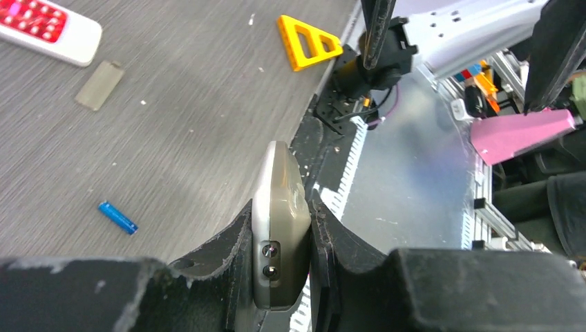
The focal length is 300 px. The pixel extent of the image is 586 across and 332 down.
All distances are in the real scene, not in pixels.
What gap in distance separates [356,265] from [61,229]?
12.30 inches

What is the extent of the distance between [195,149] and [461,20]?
1.309ft

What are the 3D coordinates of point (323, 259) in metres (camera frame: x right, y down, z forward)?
(0.008, 0.025, 0.082)

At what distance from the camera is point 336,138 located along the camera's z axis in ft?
1.692

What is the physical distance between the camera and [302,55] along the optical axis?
1.650 feet

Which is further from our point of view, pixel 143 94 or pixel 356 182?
pixel 356 182

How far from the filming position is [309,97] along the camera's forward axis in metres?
0.508

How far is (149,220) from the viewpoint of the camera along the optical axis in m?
0.319

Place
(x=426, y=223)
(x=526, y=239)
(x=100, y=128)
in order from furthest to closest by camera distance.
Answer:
(x=526, y=239), (x=426, y=223), (x=100, y=128)

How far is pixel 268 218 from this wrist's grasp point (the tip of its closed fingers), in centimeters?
4.8

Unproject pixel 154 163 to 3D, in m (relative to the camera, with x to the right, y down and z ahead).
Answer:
(-0.157, -0.003, 0.337)

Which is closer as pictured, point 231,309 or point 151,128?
point 231,309

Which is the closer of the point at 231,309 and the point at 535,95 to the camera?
the point at 231,309

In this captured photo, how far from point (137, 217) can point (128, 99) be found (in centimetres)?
13.5

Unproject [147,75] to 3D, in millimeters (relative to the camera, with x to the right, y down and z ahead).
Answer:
(-177, -110, 360)

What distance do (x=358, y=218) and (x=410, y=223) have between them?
0.141m

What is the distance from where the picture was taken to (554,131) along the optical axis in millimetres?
704

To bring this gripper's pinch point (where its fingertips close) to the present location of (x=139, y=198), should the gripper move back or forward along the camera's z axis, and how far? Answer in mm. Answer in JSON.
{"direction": "forward", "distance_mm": 170}

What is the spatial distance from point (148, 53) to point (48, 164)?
17.2 centimetres

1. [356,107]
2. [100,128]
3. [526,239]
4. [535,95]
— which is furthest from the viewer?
[526,239]

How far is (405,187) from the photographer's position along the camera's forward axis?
597 millimetres

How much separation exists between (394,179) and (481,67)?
25.52 inches

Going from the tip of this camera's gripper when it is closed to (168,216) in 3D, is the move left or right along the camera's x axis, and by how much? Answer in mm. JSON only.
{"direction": "left", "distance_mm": 135}

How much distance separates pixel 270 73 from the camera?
47.3 cm

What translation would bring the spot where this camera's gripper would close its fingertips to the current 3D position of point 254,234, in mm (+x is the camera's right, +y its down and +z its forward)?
(-10, 5, -48)

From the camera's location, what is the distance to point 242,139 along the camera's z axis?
412 millimetres

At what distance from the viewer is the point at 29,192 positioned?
26.9 centimetres
